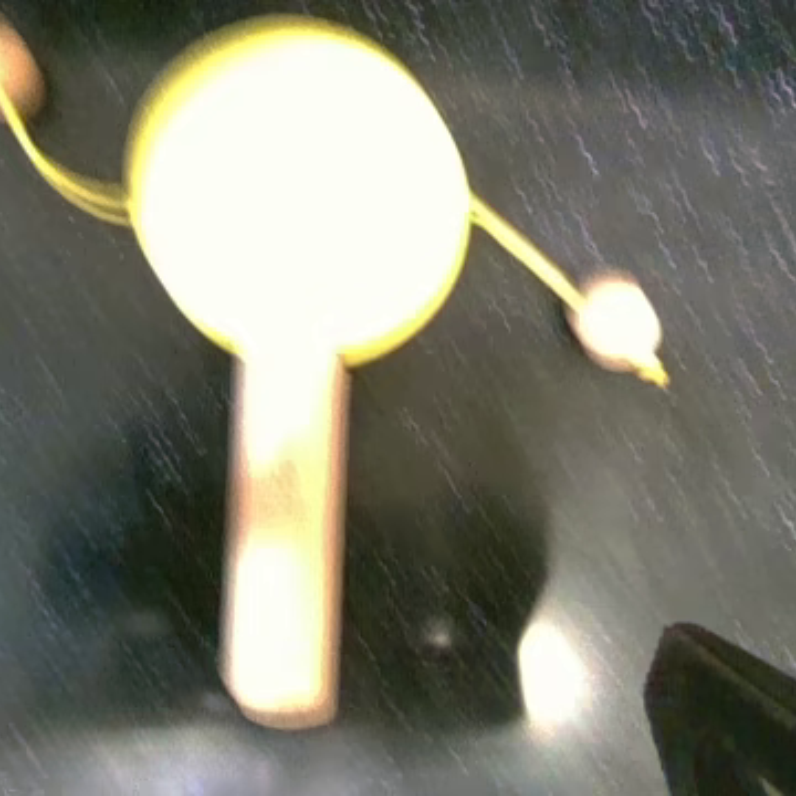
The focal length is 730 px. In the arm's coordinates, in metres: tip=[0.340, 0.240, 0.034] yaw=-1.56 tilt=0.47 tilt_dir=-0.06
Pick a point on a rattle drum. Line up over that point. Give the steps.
Rattle drum: pixel (292, 211)
Spot straight below the gripper: (306, 611)
Offset right in the image ≈ -0.003 m
Offset up in the image ≈ 0.059 m
Image right, in the arm's axes = (cos(yaw), sin(yaw)) = (cos(-1.56), sin(-1.56)) = (0.011, -1.000)
Image up, in the arm's axes = (-sin(yaw), cos(yaw)) = (1.000, 0.011)
Move = offset right × image right + offset up × image up = -0.003 × (0.011, -1.000) + 0.059 × (1.000, 0.011) = (0.059, 0.004) m
New position = tip + move = (0.340, 0.240) + (0.059, 0.004) = (0.399, 0.244) m
Length of the move = √(0.059² + 0.004²) = 0.059 m
Lined up already (within 0.02 m)? 0.059 ≥ 0.02, so no
